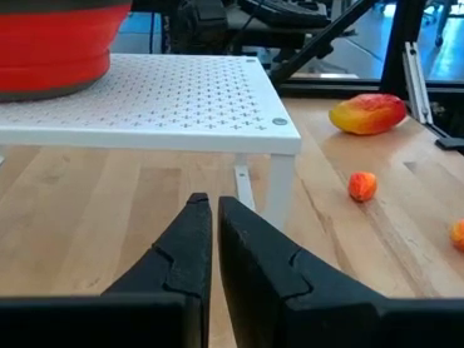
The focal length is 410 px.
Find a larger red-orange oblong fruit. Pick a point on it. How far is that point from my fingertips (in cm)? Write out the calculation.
Where the fingertips would meet: at (211, 210), depth: about 11.0 cm
Larger red-orange oblong fruit: at (373, 112), depth: about 57.4 cm
Forward = object depth - fingertip depth = 57.4 - 11.0 = 46.4 cm
Right of the fingertips: about 27.3 cm
Down from the fingertips: about -5.9 cm
Total distance = sqrt(forward^2 + right^2 + down^2) = sqrt(46.4^2 + 27.3^2 + (-5.9)^2) = 54.2 cm
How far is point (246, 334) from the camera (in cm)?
7.8
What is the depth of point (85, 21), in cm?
26.6
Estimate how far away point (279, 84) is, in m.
0.754
